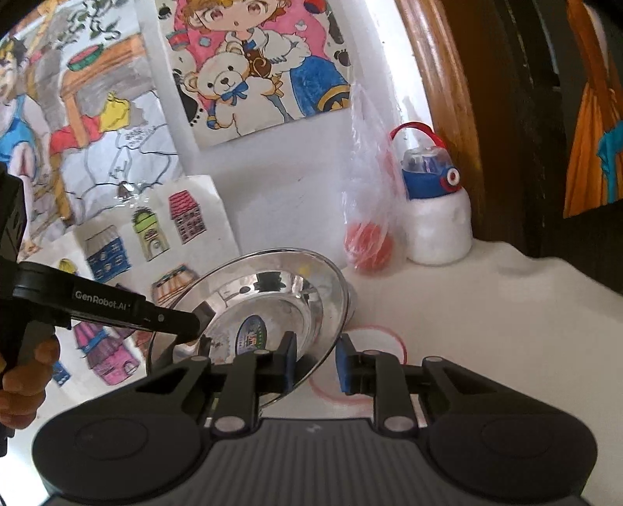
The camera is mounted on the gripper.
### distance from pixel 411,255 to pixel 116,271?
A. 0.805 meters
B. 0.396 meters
B.

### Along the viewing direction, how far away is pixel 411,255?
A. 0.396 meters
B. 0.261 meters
A.

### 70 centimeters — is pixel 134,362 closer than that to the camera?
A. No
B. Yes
B.

